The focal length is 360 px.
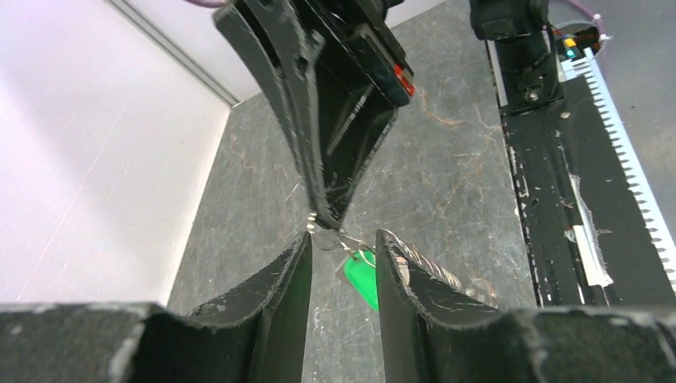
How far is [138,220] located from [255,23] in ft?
2.429

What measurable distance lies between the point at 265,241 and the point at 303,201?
0.345 feet

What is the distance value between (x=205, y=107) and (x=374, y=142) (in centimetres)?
92.5

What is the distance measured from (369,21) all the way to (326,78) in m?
0.036

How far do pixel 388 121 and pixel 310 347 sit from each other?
0.411 m

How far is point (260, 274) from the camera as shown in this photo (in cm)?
10.1

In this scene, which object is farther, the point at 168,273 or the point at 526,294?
the point at 168,273

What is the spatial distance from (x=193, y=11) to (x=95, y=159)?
1.369 ft

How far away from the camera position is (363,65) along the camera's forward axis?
0.192m

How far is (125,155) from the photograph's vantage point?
0.799 m

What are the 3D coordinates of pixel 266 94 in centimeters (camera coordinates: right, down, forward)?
(-3.8, -5.2, 19.3)

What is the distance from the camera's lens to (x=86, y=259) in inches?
27.16

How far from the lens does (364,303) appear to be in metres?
0.500

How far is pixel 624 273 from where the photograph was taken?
1.142ft

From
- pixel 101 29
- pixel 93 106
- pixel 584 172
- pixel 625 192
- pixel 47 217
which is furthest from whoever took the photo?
pixel 101 29

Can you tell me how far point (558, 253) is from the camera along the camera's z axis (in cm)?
39.3

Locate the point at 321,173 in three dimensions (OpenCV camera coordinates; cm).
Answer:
(-0.8, -0.9, 18.1)

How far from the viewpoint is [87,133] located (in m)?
0.743

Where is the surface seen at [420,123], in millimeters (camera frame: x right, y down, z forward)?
(141, -117, 610)

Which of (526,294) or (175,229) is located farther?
(175,229)

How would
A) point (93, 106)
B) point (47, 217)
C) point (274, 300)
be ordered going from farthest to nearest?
point (93, 106) → point (47, 217) → point (274, 300)

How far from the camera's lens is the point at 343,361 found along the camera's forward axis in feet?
1.557

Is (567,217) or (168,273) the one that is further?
(168,273)
